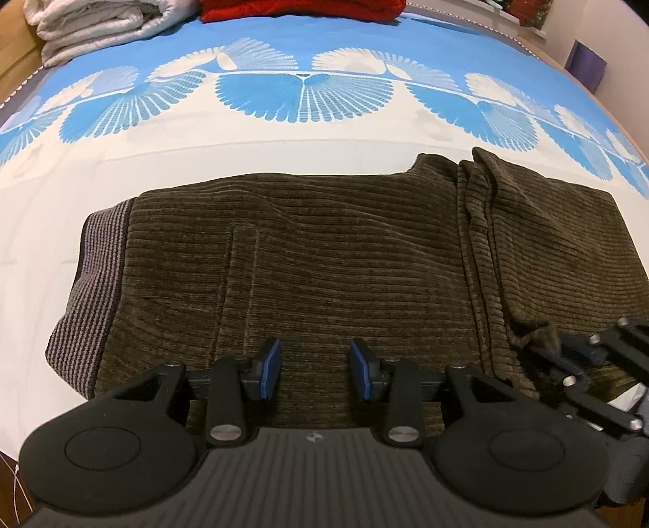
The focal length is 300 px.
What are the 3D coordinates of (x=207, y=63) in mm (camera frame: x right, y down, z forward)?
(-202, -384, 428)

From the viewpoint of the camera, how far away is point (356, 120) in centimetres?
35.6

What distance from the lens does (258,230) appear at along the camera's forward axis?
204mm

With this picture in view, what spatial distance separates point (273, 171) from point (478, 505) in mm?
306

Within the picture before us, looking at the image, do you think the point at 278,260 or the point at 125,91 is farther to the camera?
the point at 125,91

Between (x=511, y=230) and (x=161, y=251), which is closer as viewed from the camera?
(x=161, y=251)

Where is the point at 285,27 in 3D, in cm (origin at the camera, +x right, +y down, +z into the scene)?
(-7.8, -59.4, 55.0)

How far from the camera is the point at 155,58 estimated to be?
45.8 cm

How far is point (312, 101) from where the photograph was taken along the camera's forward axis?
372mm

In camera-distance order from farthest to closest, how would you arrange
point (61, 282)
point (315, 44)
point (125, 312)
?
point (315, 44), point (61, 282), point (125, 312)

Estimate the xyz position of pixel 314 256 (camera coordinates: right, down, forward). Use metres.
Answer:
(-0.002, -0.011, 0.207)

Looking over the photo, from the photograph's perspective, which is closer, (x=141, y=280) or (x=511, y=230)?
(x=141, y=280)

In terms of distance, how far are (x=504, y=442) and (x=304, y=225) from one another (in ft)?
0.610

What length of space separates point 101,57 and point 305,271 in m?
0.880

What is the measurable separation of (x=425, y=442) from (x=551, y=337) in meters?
0.201

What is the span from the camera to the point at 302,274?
20.0 cm

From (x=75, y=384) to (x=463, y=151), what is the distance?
1.546ft

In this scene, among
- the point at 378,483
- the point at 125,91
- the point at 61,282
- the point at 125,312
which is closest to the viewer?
the point at 378,483

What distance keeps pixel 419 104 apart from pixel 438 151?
0.121 meters

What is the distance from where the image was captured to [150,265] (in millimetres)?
174

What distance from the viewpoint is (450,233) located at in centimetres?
22.8

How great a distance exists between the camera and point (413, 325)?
0.198 metres

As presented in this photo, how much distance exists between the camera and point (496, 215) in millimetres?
237
